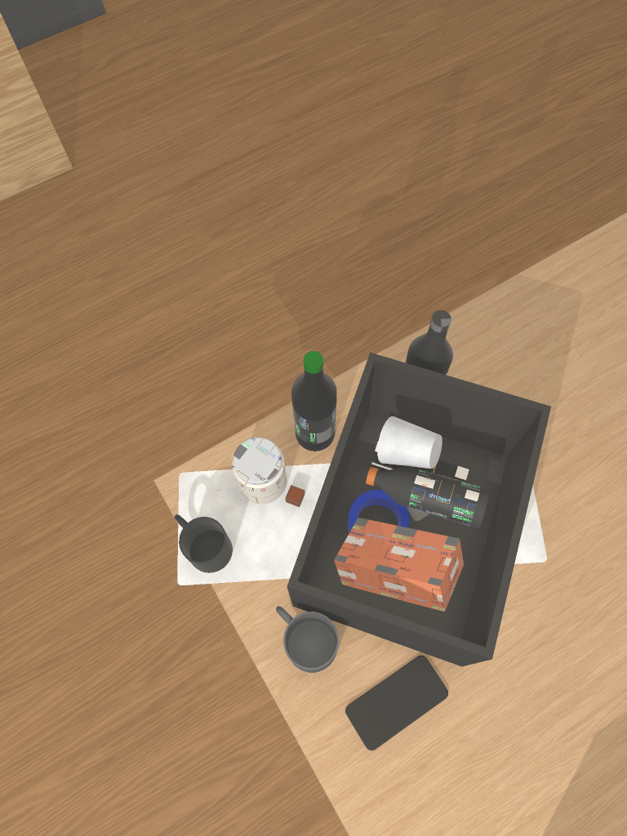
Report the point-to-point distance between the bottle at pixel column 314, row 405 and the jar at pixel column 260, row 470.
14.8 cm
Report the point-to-point distance between the box at pixel column 401, row 562 and the block at pixel column 295, row 495.
26.5 cm
Report the point-to-point distance between the surface at column 205, row 380 and the surface at column 615, row 110.
185.9 cm
